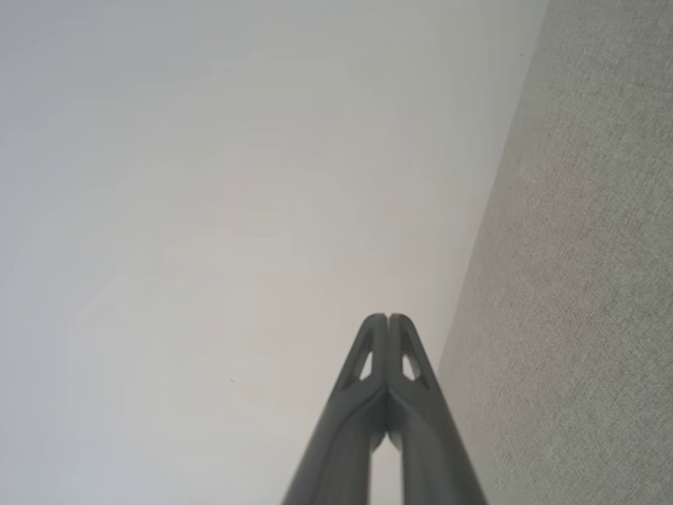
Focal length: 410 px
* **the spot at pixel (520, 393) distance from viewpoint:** 27cm
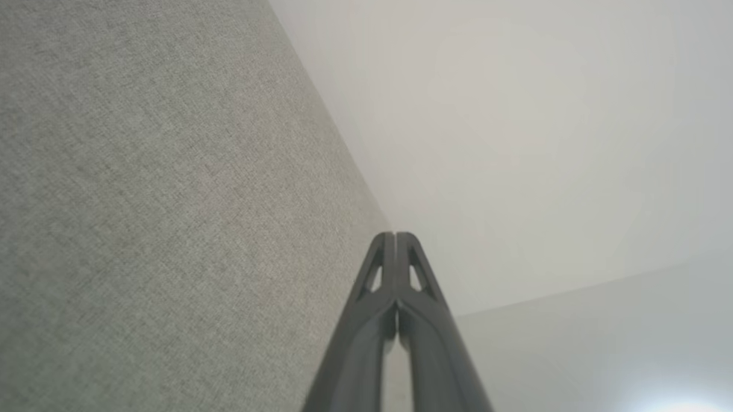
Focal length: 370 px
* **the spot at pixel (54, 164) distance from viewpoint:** 15cm
